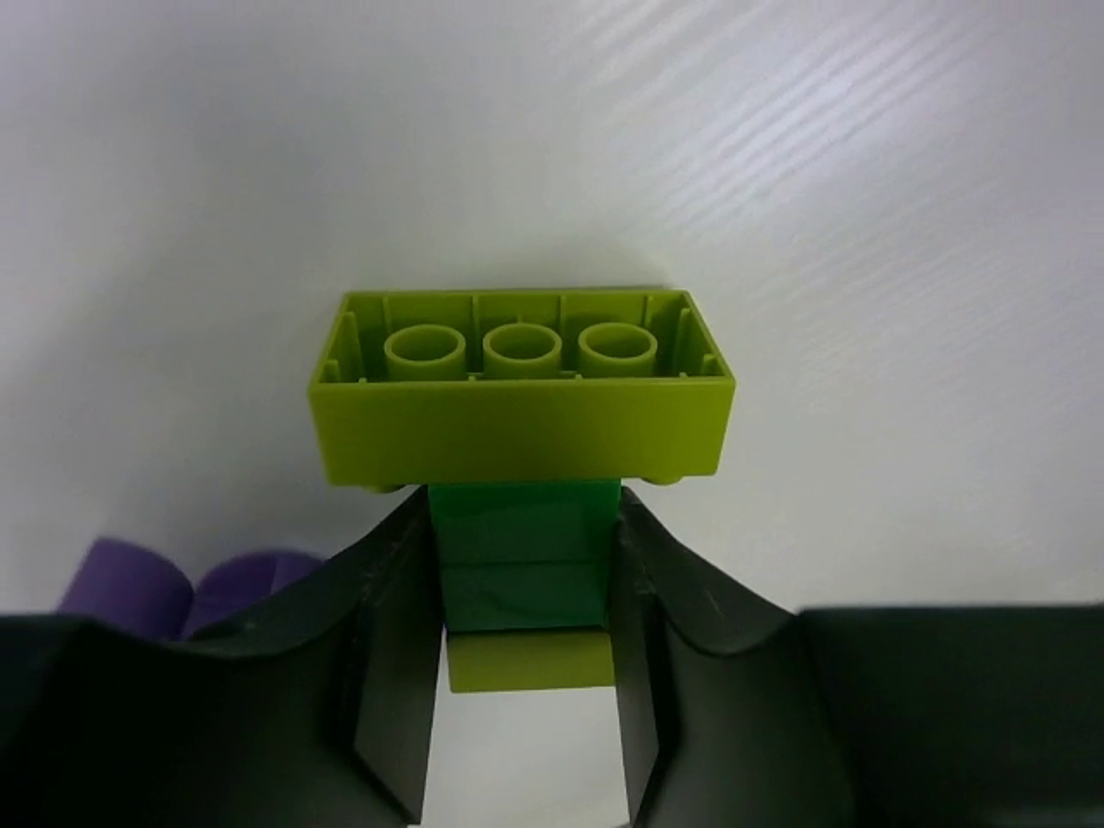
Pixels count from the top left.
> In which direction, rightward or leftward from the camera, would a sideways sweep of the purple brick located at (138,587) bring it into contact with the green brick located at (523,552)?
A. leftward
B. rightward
B
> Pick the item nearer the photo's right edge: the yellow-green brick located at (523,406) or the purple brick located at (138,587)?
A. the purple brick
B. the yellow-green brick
B
